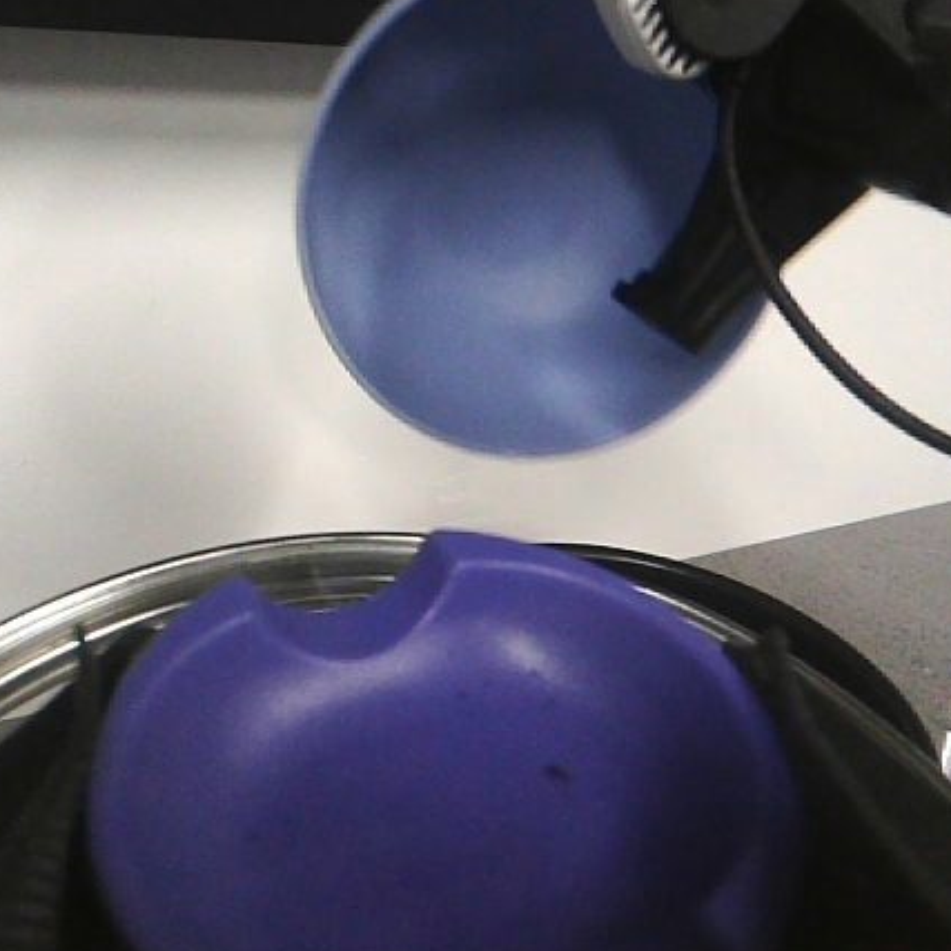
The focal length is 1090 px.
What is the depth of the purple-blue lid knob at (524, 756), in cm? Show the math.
Actual size ≈ 5.3 cm
Endpoints: (99, 756), (782, 756)
Apparent size = 782 - 99 = 683 px
Depth = focal length × actual size / apparent size = 1090 × 5.3 / 683 = 8.5 cm
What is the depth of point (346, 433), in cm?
54.0
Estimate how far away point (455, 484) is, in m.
0.58
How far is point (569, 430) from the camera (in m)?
0.33
